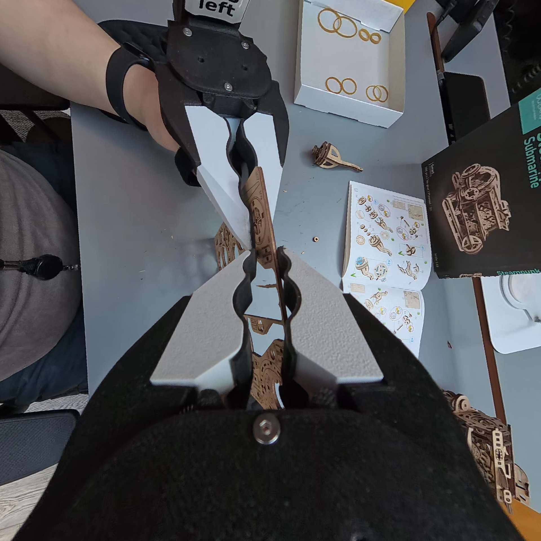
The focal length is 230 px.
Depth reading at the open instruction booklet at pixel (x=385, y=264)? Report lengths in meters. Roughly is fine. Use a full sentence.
The open instruction booklet at pixel (x=385, y=264) sits 0.34 metres from the camera.
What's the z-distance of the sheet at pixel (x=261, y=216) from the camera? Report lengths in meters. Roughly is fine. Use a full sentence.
Along the camera's viewing axis, the sheet at pixel (x=261, y=216) is 0.14 metres out.
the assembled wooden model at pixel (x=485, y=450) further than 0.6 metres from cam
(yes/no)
no
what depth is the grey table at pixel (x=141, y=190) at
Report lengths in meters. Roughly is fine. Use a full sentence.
Relative to the camera, the grey table at pixel (x=141, y=190) sits at a depth of 0.28 metres.
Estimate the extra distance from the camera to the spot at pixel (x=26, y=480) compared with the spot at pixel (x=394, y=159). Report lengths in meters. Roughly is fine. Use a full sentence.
In this image, the spot at pixel (x=26, y=480) is behind the spot at pixel (x=394, y=159) by roughly 0.41 metres.
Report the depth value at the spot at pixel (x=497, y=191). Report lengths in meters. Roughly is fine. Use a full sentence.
As far as I can tell, the spot at pixel (x=497, y=191) is 0.29 metres from the camera.
